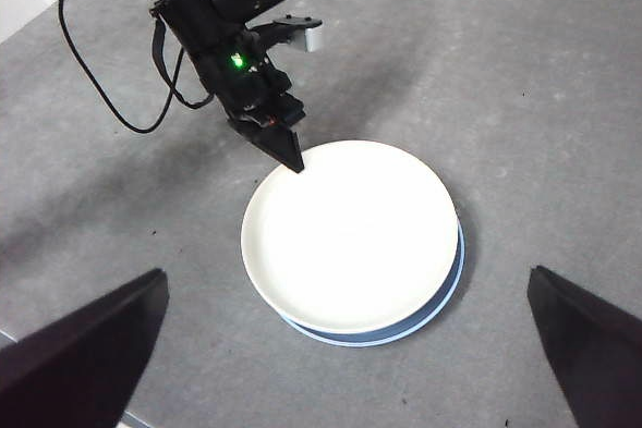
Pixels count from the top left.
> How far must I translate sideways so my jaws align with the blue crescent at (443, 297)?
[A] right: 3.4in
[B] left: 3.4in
[A]
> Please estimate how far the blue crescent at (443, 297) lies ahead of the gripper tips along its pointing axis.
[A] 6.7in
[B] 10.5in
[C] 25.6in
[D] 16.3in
[B]
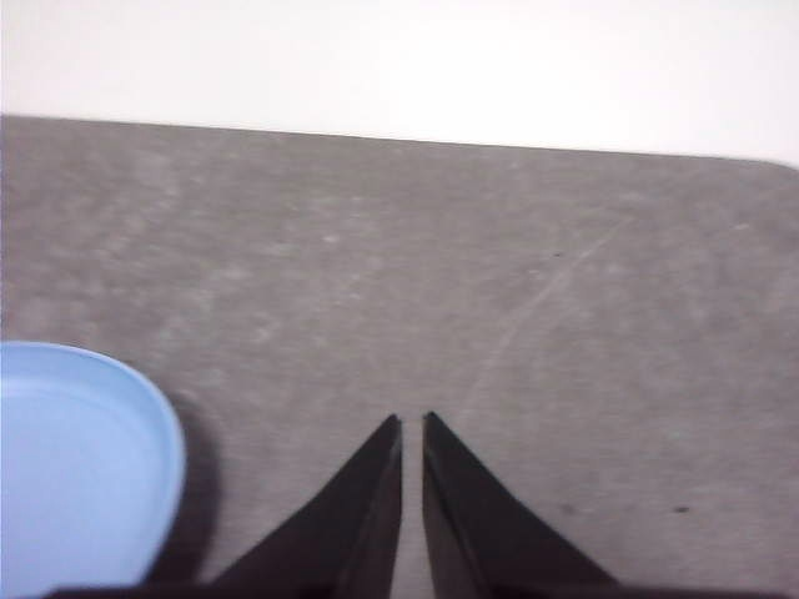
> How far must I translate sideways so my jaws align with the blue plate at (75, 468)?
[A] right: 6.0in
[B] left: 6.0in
[B]
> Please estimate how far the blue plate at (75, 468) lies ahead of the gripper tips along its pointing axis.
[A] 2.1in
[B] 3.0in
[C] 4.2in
[C]
